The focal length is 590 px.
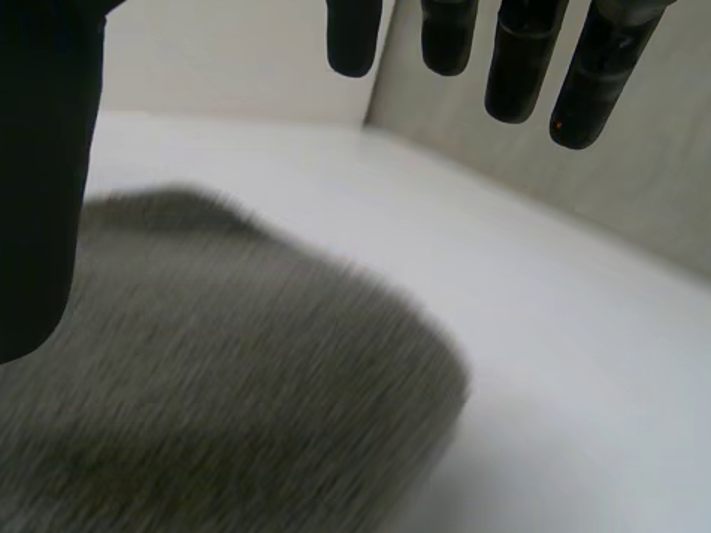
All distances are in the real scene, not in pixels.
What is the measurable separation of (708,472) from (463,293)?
7.89 inches

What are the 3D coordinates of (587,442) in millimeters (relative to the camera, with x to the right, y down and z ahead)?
(130, 99, 333)

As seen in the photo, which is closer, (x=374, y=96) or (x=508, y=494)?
(x=508, y=494)

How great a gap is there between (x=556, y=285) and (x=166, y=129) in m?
0.45

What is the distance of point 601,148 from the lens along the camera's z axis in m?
0.68

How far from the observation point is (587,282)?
0.55 m

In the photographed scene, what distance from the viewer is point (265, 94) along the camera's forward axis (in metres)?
0.80

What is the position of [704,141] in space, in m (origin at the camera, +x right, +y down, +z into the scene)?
(0.352, -0.126, 0.607)

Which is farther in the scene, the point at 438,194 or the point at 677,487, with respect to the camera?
the point at 438,194

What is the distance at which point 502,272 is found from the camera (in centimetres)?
52.5

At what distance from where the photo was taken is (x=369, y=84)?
0.91 meters

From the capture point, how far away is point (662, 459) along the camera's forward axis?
335 millimetres

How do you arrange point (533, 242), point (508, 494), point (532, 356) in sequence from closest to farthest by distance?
point (508, 494)
point (532, 356)
point (533, 242)

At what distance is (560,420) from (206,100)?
0.59 metres

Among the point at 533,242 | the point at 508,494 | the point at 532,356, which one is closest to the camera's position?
the point at 508,494

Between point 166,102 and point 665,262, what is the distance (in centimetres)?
60.0

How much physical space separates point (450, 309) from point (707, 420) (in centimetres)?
17.9

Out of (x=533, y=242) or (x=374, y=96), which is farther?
(x=374, y=96)

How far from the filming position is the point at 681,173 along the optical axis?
0.62m

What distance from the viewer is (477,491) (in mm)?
277

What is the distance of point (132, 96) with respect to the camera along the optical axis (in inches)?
26.71

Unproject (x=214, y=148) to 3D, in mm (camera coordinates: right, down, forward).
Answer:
(-155, -129, 641)

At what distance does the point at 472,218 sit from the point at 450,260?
0.432 ft
